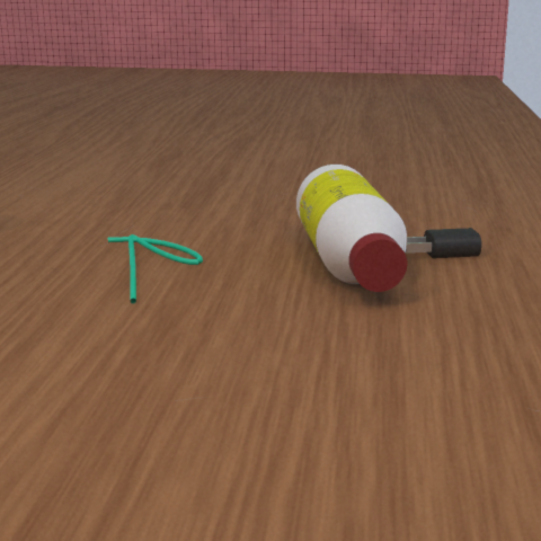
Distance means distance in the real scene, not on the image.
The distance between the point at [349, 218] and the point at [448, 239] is 9.5 cm.
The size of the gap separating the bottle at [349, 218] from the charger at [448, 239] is 1.4 cm.
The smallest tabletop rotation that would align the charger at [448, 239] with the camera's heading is 83 deg.
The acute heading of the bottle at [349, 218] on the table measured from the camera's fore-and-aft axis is 7 deg.
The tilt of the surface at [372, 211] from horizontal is 27 deg.
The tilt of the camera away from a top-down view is 71 deg.
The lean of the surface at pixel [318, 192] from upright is 45 deg.
